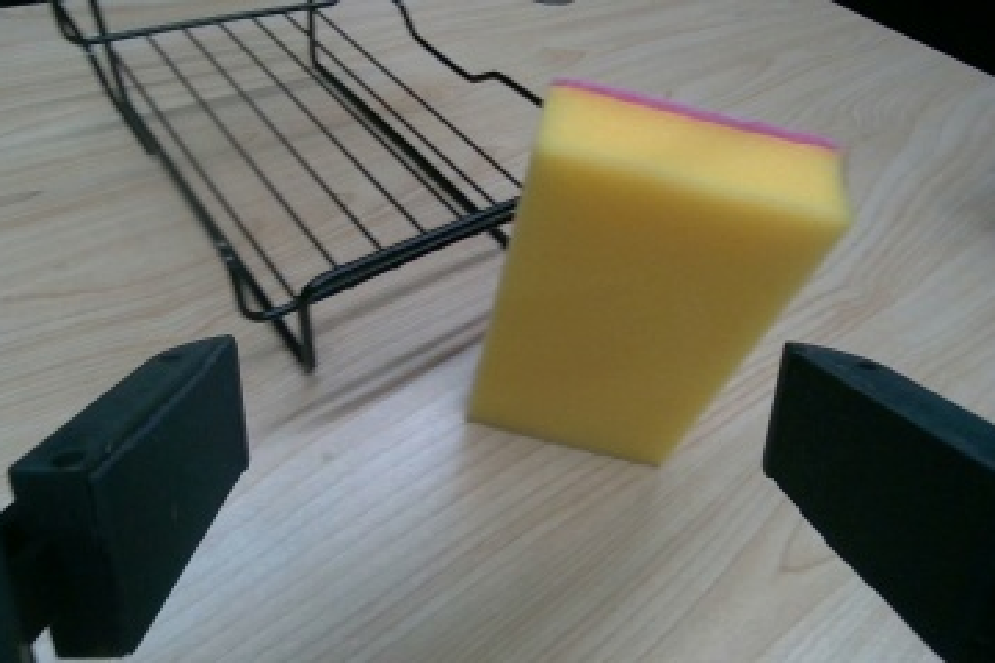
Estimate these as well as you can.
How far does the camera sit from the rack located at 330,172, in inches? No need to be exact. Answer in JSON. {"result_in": 11}
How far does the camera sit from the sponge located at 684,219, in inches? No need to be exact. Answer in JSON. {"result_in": 5}
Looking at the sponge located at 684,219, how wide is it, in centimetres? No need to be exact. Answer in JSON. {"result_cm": 7}
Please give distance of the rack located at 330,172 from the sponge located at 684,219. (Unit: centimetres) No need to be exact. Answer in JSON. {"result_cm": 19}
